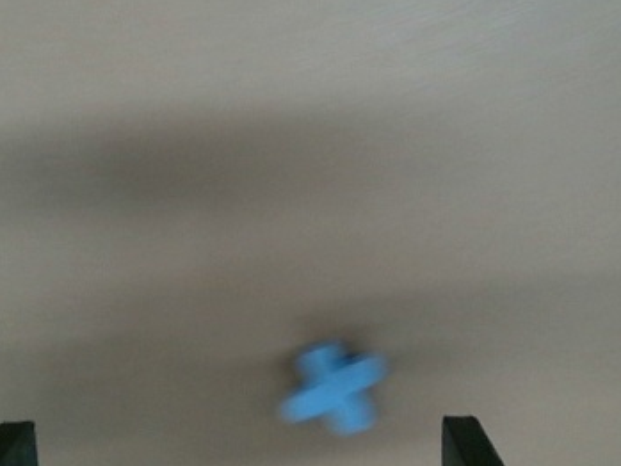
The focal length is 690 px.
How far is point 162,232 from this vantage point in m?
0.212

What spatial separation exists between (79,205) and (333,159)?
8.0 cm

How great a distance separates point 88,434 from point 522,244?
150 millimetres

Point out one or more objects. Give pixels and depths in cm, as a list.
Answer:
- blurred blue cross-shaped letter (333, 388): 21.4 cm

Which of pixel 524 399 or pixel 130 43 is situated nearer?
pixel 130 43

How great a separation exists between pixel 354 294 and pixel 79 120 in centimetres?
10.0

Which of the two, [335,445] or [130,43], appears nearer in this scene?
[130,43]

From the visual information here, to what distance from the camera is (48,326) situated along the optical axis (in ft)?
0.712

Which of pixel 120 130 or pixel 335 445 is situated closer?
pixel 120 130

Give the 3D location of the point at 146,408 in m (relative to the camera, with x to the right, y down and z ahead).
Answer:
(-0.053, 0.056, 0.223)

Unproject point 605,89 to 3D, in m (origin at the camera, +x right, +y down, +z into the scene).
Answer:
(0.087, -0.043, 0.204)

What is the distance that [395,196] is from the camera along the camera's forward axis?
0.210 metres

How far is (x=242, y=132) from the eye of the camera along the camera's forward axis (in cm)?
20.6

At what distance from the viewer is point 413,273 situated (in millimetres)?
215

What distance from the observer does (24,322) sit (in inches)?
8.54

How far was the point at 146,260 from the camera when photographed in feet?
0.700

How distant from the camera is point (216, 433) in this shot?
22.5 centimetres

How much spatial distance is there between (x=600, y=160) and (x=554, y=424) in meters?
0.084
